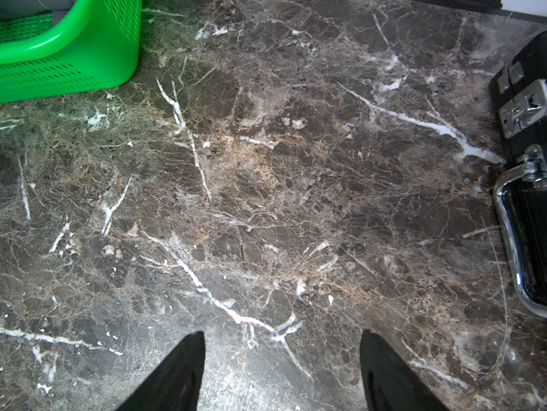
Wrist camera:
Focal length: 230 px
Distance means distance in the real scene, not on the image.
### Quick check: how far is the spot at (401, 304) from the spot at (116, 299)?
~11.9 inches

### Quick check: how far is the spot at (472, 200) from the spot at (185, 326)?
~12.1 inches

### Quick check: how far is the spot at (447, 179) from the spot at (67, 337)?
~17.4 inches

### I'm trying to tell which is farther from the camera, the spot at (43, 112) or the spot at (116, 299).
The spot at (43, 112)

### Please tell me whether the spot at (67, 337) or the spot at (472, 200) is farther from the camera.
The spot at (67, 337)

